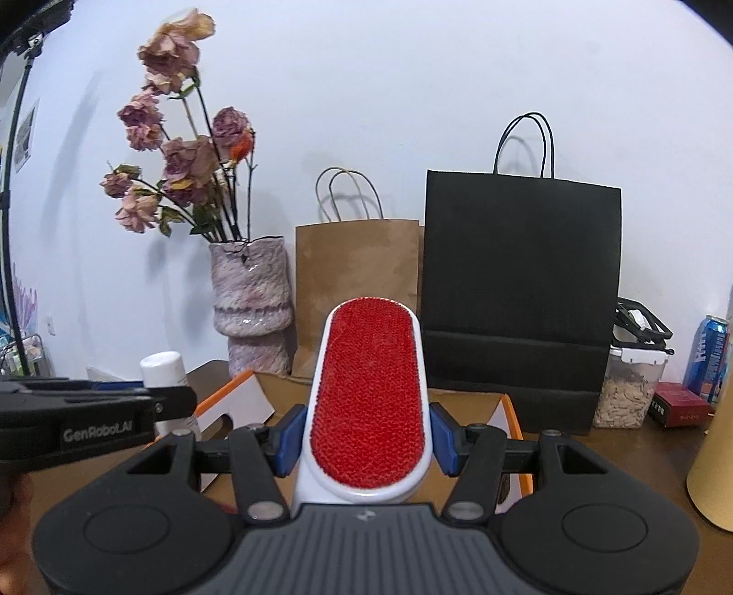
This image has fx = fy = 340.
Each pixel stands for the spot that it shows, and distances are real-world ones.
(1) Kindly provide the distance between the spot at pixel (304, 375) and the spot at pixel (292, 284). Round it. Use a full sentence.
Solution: As the crow flies, the spot at pixel (304, 375) to the spot at pixel (292, 284) is 0.16 metres.
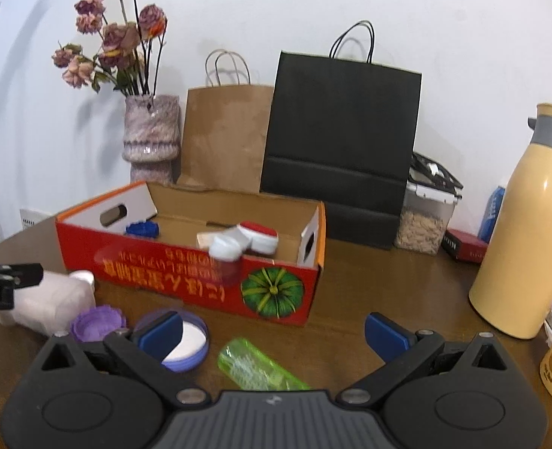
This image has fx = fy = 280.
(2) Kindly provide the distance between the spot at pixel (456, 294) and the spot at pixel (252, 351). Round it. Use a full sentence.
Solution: As the crow flies, the spot at pixel (456, 294) to the spot at pixel (252, 351) is 0.33 metres.
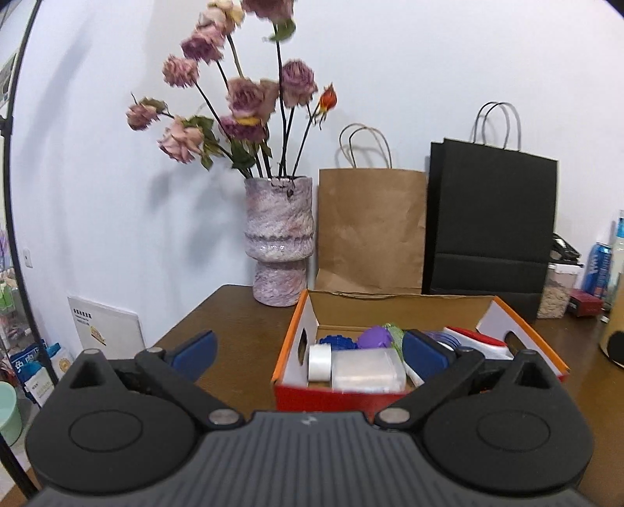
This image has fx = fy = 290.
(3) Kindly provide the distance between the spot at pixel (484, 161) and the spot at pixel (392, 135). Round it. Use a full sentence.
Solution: As the crow flies, the spot at pixel (484, 161) to the spot at pixel (392, 135) is 0.19 metres.
